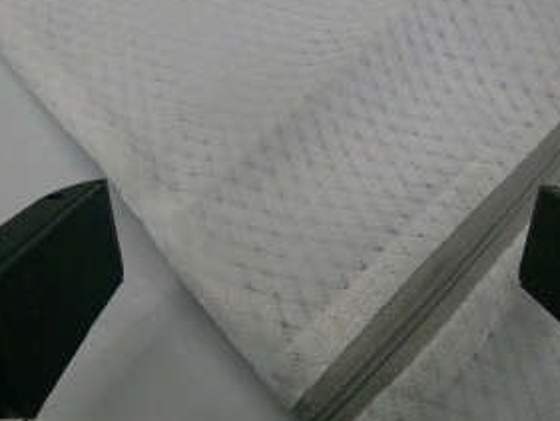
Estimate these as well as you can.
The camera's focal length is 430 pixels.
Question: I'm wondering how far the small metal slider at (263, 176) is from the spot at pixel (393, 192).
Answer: I can't tell, because I don't see any small metal slider.

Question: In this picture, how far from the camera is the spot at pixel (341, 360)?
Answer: 9.3 cm

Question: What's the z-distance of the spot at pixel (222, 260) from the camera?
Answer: 12.5 cm

